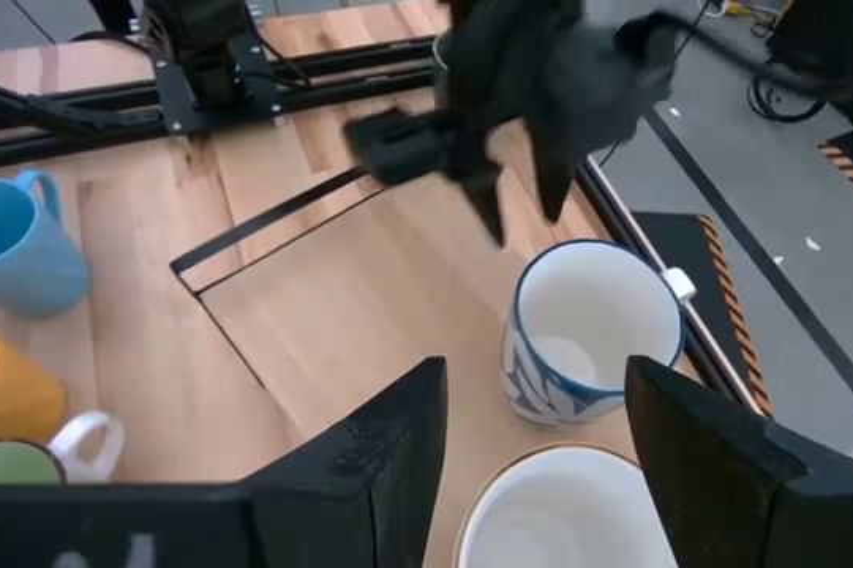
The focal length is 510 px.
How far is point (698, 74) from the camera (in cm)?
219.4
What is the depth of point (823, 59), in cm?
205.9
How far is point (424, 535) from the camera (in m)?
0.084
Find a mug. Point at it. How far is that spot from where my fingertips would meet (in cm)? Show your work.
Where the fingertips would meet: at (543, 374), depth ≈ 10.9 cm
Mug: at (40, 267), depth ≈ 41.9 cm
Forward = object depth - fingertip depth = 41.9 - 10.9 = 31.0 cm
Right of the fingertips ≈ -38.4 cm
Down from the fingertips ≈ -3.5 cm
Distance = sqrt(forward^2 + right^2 + down^2) = sqrt(31.0^2 + (-38.4)^2 + (-3.5)^2) = 49.5 cm
